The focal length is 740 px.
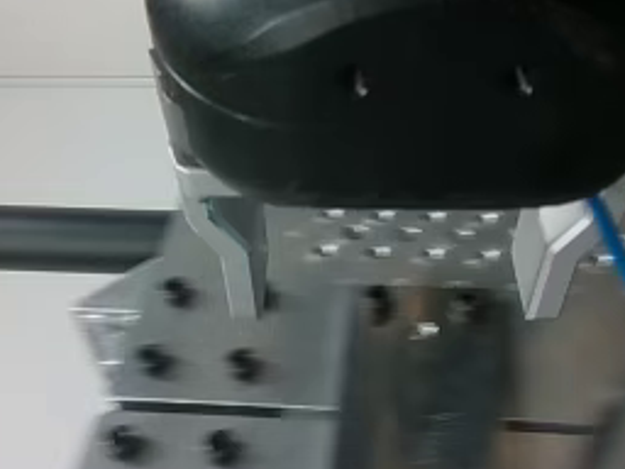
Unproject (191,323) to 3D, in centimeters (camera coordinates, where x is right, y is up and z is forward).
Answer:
(-4.2, -3.1, 25.9)

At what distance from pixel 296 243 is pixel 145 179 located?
3.877 ft

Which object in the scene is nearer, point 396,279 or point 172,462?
point 172,462

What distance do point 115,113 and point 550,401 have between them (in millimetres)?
1466

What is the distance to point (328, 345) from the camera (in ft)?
0.810

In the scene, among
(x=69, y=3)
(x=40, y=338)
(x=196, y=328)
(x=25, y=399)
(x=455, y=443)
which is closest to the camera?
(x=455, y=443)

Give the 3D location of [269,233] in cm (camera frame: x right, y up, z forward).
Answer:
(-1.7, 0.0, 28.9)

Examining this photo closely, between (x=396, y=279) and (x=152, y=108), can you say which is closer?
(x=396, y=279)

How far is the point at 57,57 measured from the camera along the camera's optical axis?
5.293ft

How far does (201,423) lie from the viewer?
229 millimetres

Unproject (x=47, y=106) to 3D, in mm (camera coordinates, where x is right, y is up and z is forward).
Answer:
(-563, 272, 1611)

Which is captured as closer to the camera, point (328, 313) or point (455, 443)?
point (455, 443)

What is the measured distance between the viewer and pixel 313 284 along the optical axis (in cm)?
26.8

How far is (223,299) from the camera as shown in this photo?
266mm

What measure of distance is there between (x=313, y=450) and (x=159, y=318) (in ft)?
0.250

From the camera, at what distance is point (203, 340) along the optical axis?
253 mm

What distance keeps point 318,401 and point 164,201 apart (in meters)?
1.178

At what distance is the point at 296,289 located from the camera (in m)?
0.266

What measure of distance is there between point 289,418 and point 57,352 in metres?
1.015

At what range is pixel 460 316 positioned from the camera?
24.5 centimetres

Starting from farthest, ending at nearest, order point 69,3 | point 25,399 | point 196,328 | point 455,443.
1. point 69,3
2. point 25,399
3. point 196,328
4. point 455,443

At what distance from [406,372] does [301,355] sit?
1.42 inches

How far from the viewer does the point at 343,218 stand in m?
0.292
